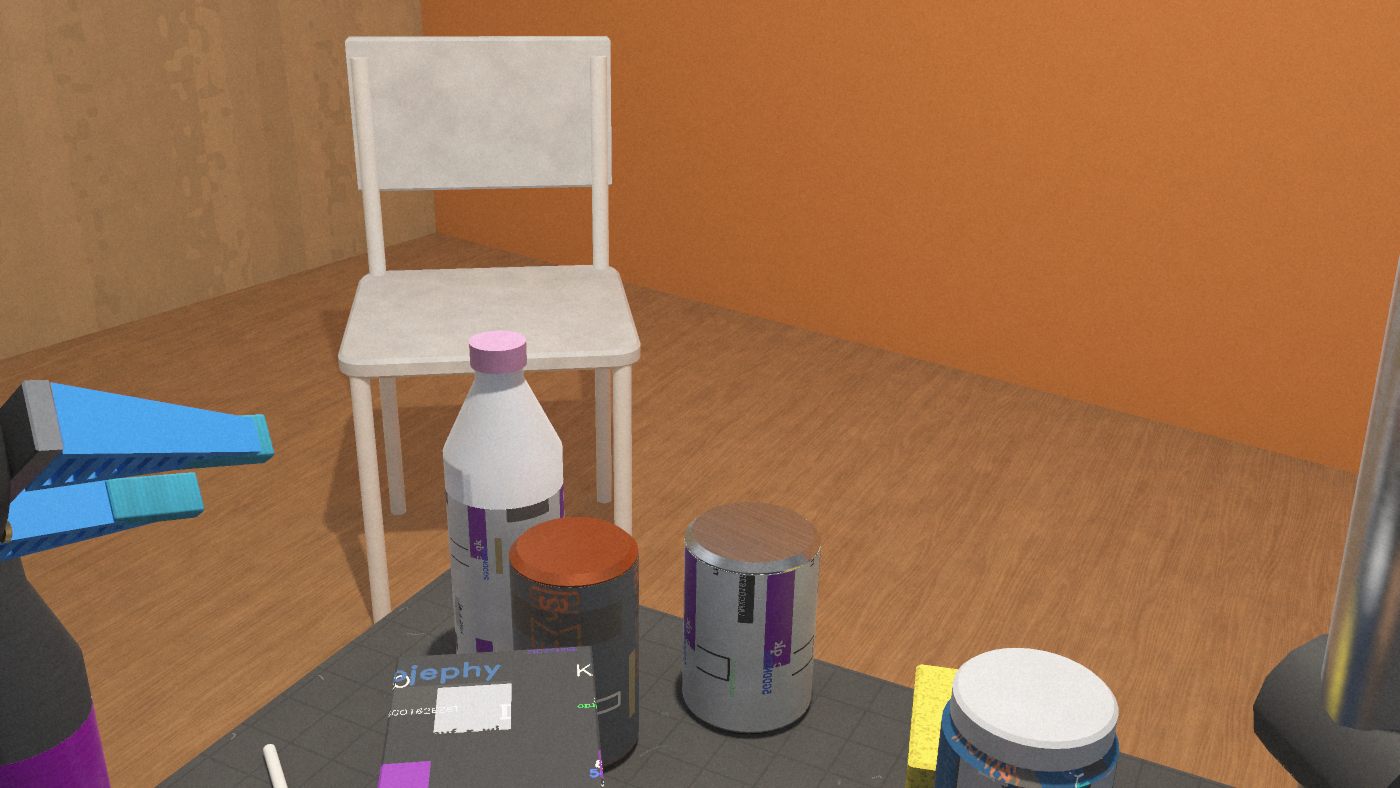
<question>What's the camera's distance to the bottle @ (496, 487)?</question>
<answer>67.4 cm</answer>
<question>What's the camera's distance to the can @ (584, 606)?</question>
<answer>62.9 cm</answer>
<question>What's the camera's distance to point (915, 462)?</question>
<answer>258.1 cm</answer>
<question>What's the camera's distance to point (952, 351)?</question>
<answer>303.8 cm</answer>
